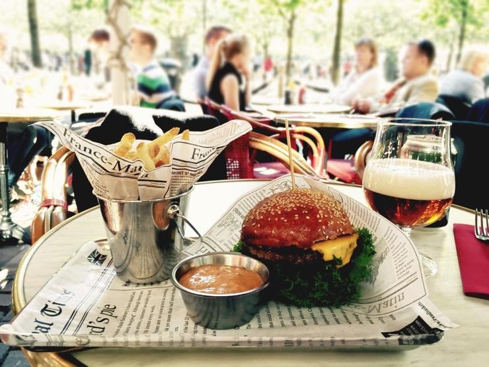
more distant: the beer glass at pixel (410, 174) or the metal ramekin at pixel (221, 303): the beer glass
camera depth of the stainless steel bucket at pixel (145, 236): 57.3 cm
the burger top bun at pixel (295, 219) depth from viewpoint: 56.8 cm
